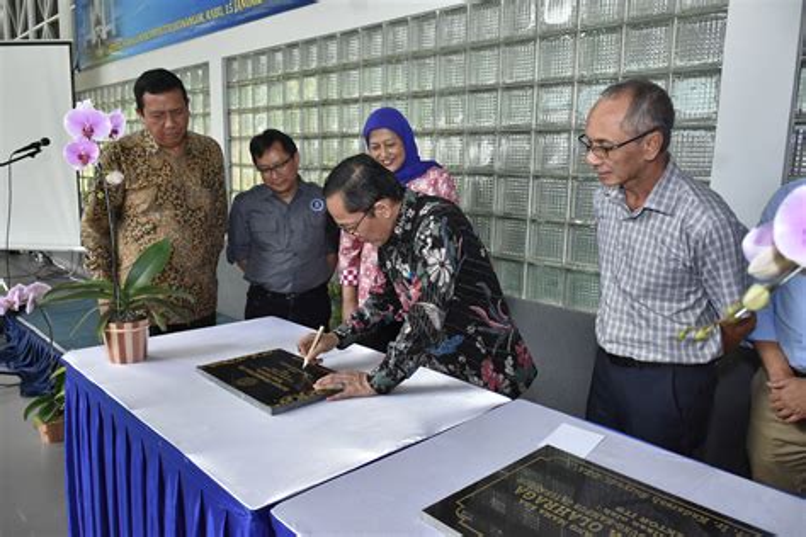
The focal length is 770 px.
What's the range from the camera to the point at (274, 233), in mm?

2838 mm, roughly.

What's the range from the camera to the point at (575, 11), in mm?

2525 mm, roughly.

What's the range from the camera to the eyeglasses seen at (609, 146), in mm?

1848 mm, roughly.

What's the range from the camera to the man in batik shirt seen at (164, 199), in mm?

2588 mm, roughly.

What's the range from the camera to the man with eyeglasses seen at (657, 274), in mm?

1870 mm, roughly.

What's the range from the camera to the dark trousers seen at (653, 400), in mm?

1924 mm, roughly.

